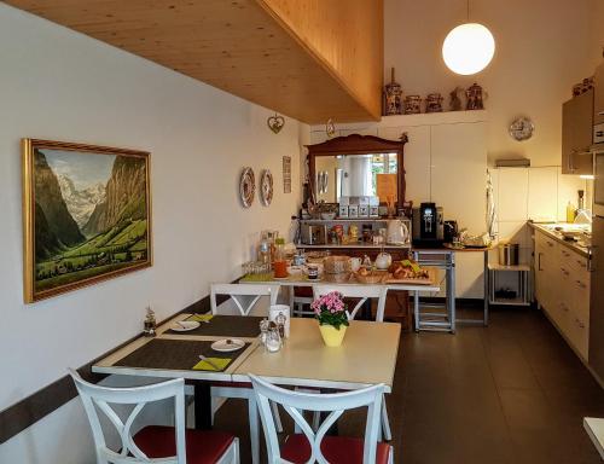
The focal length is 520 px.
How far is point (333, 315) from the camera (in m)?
2.379
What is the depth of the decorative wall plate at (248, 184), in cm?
396.2
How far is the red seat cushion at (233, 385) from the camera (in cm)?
248.4
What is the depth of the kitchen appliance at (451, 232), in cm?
555.5
